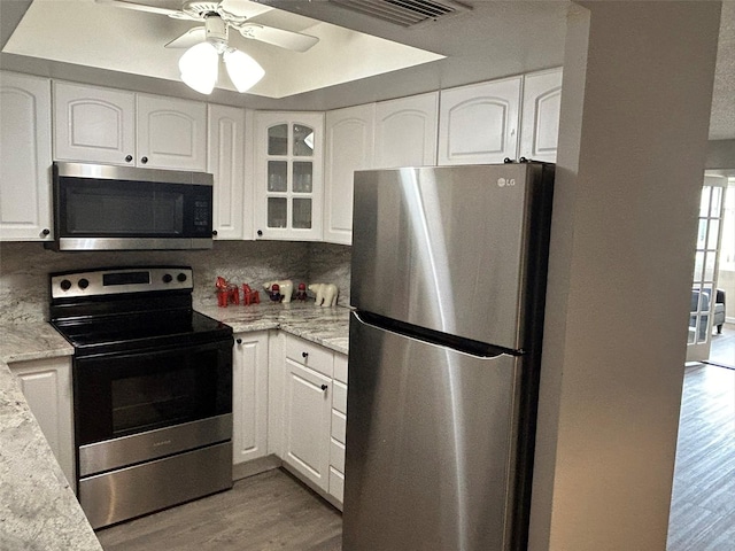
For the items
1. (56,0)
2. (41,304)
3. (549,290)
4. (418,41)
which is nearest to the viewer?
(549,290)

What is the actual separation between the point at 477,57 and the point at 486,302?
0.95 meters

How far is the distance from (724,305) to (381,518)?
728 centimetres

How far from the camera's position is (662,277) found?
70.7 inches

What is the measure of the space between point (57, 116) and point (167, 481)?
5.81 ft

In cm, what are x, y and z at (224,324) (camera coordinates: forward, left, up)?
(290, 73, -25)

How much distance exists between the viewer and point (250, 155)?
3176 mm

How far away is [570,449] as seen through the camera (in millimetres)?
1620

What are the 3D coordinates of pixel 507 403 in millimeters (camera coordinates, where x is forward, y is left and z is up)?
(1602, -393, -361)

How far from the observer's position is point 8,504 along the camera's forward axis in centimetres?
118

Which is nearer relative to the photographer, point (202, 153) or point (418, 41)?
point (418, 41)

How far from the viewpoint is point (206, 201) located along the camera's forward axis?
2953 mm

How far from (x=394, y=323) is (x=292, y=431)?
4.32 feet

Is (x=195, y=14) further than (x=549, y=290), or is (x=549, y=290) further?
(x=195, y=14)

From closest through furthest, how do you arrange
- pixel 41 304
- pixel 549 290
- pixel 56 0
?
1. pixel 549 290
2. pixel 56 0
3. pixel 41 304

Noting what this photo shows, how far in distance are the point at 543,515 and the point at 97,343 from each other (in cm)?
194

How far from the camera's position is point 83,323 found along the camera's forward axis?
287 centimetres

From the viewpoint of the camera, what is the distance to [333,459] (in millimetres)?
2729

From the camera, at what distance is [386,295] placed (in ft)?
6.41

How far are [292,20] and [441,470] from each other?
1.92 meters

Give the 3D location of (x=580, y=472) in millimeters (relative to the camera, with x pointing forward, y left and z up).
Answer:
(1660, -622, -575)

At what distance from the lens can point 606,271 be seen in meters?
1.62

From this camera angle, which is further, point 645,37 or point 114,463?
point 114,463
